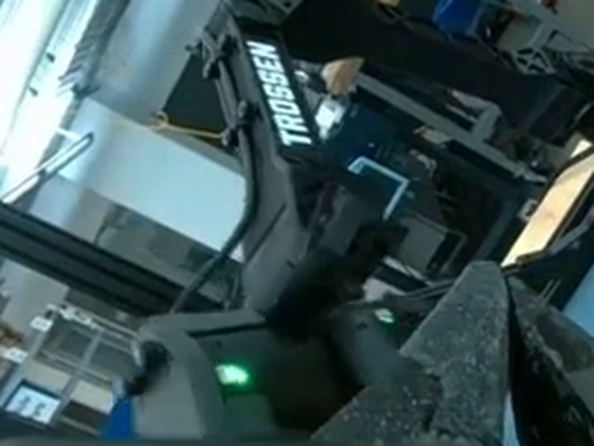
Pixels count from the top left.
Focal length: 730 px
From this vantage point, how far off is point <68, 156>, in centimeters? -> 471.5 cm.
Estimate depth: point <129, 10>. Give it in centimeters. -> 443.8 cm.
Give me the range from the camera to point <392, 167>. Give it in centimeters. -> 289.5 cm.
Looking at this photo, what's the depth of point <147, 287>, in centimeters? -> 71.7 cm.
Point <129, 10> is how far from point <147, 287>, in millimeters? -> 4036 mm.
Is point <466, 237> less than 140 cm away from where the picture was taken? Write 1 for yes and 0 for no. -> 0
